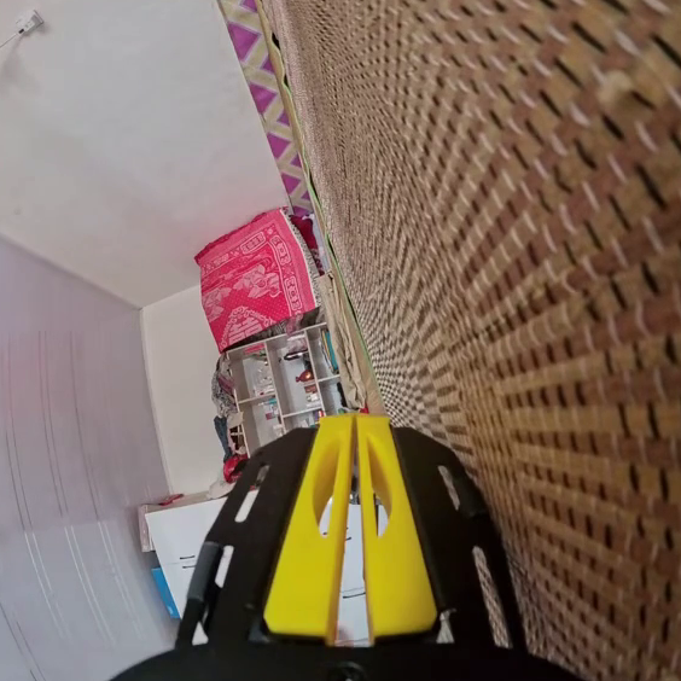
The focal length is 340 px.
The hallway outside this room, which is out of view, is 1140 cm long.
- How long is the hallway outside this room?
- 1140 cm
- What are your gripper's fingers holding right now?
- Nothing
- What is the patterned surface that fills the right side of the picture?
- A brown woven mat
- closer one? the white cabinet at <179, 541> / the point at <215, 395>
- The white cabinet at <179, 541> is closer.
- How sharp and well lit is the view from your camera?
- The room is brightly lit, but the image looks somewhat soft, with smudged fine detail.
